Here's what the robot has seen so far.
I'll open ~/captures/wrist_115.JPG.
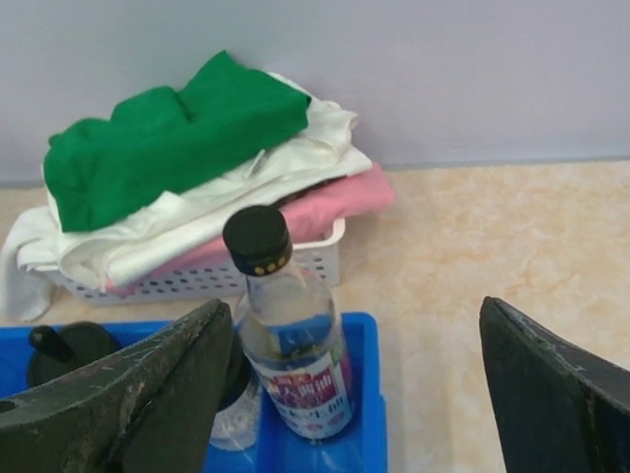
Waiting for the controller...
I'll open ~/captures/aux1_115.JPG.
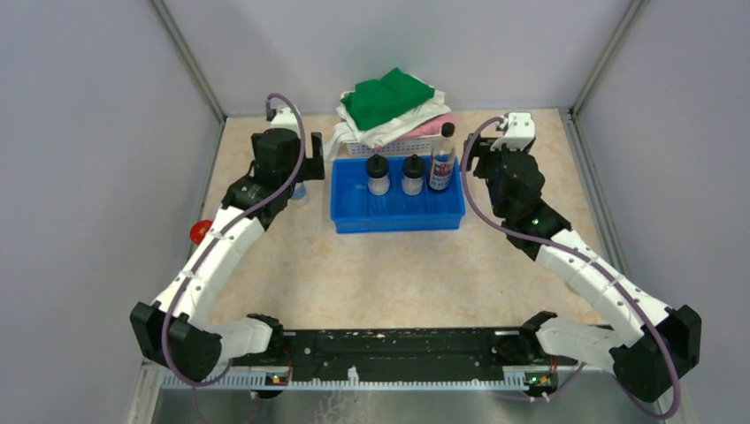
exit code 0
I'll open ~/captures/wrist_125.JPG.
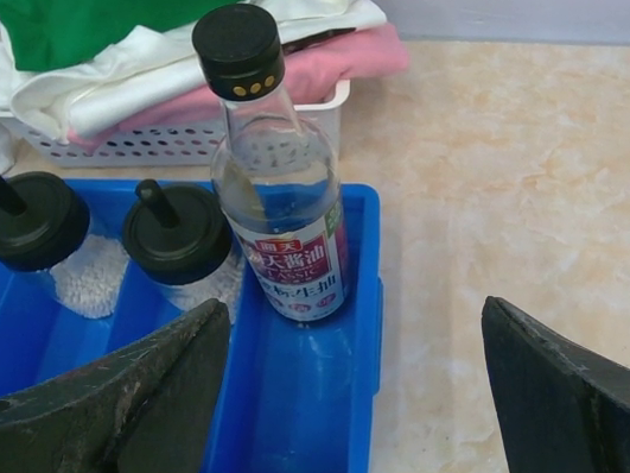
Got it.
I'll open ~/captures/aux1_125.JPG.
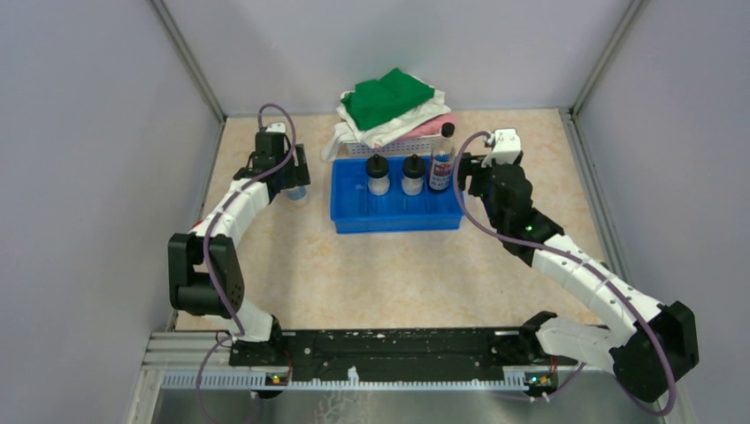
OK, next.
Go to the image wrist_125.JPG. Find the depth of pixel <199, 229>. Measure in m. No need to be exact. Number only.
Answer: 0.32
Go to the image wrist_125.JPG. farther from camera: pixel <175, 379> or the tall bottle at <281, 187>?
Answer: tall bottle at <281, 187>
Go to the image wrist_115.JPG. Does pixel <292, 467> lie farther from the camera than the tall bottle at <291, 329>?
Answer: yes
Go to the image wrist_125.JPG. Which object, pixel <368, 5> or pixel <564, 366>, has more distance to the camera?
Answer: pixel <368, 5>
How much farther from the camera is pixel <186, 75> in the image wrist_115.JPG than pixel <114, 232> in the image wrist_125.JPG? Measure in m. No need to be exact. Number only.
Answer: 0.16
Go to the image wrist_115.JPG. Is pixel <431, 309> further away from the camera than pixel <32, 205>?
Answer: no
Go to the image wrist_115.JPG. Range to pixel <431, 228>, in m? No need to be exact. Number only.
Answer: 0.56
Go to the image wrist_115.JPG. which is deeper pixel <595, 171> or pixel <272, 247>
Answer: pixel <595, 171>
